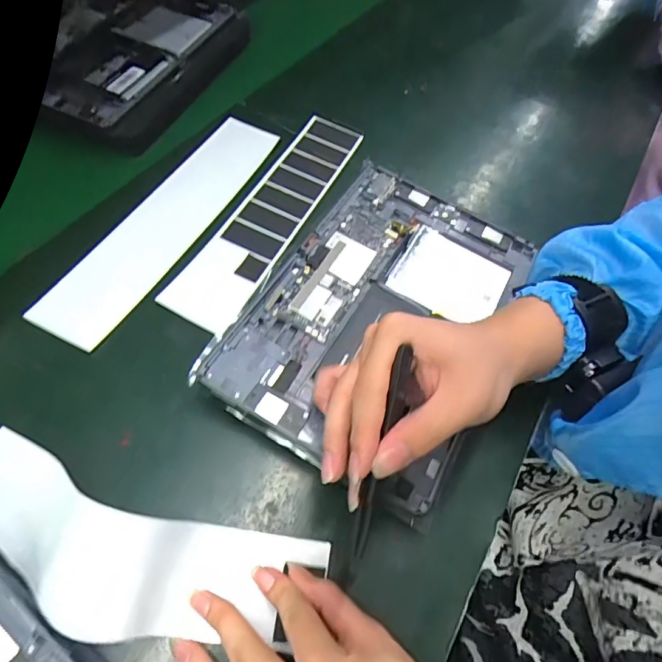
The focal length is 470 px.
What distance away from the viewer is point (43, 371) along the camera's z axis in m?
0.32

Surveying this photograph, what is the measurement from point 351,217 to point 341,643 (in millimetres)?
297

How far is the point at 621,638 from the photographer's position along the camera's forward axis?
0.20 m

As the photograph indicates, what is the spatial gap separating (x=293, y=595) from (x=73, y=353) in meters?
0.21

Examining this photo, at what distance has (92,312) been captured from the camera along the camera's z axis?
346mm

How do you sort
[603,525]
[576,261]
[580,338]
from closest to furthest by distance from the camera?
[603,525]
[580,338]
[576,261]

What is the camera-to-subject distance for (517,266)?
39.6cm

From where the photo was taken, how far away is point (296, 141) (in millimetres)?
463

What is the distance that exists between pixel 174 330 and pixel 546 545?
281mm

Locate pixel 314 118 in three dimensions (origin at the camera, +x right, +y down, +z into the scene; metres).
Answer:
(-0.016, -0.217, 0.482)

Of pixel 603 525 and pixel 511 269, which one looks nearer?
pixel 603 525

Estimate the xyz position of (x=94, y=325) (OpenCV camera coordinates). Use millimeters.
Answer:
(-169, -4, 337)

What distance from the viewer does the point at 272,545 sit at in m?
0.28

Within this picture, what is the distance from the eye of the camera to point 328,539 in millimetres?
290

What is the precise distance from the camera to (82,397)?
12.20 inches

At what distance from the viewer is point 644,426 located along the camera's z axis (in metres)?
0.22

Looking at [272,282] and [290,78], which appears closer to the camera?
[272,282]

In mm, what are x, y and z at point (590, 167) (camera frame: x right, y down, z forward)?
(386, -243, 704)

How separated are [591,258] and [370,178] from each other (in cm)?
19.2

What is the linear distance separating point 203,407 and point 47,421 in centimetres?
9.6

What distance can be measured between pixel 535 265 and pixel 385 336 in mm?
178

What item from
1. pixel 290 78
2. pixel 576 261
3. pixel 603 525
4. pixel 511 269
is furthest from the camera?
pixel 290 78

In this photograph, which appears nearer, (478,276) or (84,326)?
(84,326)
